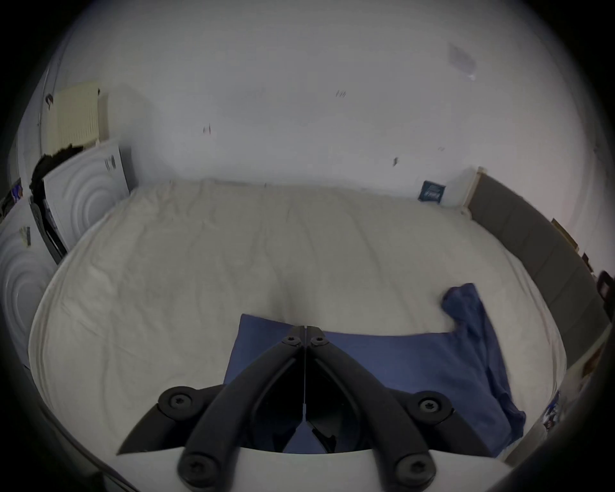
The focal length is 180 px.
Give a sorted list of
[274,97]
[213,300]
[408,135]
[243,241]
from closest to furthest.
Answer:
1. [213,300]
2. [243,241]
3. [274,97]
4. [408,135]

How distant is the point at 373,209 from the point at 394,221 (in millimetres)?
98

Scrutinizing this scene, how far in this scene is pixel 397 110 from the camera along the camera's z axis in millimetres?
655

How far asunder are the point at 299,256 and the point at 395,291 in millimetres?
233

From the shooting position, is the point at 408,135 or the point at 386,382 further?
the point at 408,135

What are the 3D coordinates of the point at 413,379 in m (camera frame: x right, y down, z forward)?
(0.176, 0.221, 0.217)

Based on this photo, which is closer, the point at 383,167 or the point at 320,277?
the point at 320,277

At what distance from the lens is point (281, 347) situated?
0.083 m

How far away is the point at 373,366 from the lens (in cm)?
23.8

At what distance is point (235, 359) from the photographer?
228mm

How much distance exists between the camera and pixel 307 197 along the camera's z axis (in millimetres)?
706

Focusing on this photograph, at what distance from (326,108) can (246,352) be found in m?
0.923

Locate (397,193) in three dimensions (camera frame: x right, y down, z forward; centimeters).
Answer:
(51.6, -30.6, 93.7)

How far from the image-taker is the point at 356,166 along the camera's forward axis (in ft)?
2.792

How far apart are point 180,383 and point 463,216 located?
1352 mm

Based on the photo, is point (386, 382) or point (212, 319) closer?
point (386, 382)

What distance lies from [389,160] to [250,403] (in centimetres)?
102.9

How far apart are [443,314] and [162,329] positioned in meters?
0.568

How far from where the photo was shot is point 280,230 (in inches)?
19.60

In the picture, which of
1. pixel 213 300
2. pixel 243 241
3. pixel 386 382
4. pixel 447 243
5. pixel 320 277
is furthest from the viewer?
pixel 447 243

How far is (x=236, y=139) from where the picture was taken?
75.0 cm

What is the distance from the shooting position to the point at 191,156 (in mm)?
779

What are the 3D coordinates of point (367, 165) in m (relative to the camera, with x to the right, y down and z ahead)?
(0.308, -0.417, 0.846)
